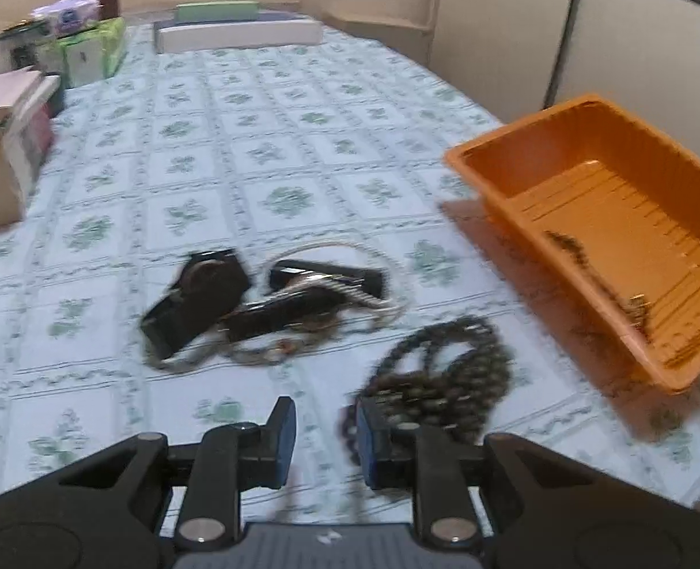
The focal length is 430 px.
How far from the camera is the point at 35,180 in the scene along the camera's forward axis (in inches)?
14.03

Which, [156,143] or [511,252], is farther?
[156,143]

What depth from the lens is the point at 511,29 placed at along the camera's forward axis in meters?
1.40

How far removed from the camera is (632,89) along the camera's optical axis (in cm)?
100.6

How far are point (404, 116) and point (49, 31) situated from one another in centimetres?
52.5

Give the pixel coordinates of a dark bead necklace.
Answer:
[444,370]

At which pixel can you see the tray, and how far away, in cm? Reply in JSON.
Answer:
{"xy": [542, 128], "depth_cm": 36.0}

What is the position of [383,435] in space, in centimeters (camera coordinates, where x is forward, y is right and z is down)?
(10.1, 0.9, 3.7)

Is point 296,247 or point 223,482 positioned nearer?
point 223,482

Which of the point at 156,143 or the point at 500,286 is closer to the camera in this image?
the point at 500,286

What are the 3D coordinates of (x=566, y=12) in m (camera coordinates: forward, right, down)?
(1.131, 0.758, -0.947)

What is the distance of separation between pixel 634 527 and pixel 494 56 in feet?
6.14

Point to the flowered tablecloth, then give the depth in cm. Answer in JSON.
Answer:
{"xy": [283, 139], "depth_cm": 44.6}

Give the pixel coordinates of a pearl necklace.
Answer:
(369,260)

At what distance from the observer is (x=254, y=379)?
0.711 ft

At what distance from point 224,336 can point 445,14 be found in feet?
6.81

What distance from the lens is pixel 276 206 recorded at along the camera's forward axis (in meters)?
0.34

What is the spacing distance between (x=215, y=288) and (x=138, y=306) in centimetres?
6.4

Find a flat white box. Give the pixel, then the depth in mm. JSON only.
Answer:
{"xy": [237, 33], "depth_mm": 757}

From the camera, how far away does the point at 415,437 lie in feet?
0.31

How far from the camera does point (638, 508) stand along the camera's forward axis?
0.06 meters

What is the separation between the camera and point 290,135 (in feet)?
1.49
